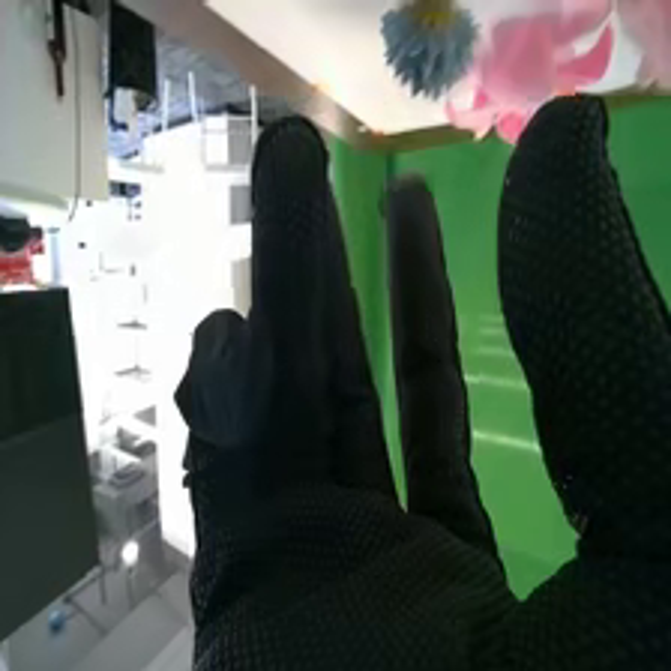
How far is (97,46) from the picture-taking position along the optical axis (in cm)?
173.3

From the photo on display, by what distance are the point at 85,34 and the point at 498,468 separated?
218.8 cm

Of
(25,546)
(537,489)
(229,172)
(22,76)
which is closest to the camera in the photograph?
(25,546)

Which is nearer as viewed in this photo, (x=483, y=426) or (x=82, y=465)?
(x=82, y=465)

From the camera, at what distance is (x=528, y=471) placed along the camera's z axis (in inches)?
41.55

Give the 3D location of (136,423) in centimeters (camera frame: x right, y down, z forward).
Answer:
(-259.5, 65.7, 431.0)

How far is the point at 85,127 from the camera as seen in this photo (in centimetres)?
169.5

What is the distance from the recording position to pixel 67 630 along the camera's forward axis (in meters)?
3.31

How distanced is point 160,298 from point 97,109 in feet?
4.93

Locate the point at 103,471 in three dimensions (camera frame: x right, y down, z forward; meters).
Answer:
(-2.960, 0.983, 4.218)

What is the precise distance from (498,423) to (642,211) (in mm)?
485

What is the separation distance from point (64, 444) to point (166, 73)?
2056mm

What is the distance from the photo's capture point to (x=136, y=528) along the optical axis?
3869mm

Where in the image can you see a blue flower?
(429, 46)

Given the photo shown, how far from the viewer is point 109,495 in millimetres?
4024

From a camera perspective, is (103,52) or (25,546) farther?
(103,52)

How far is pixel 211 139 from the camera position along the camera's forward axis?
280.0 centimetres

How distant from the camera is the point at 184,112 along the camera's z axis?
9.200 ft
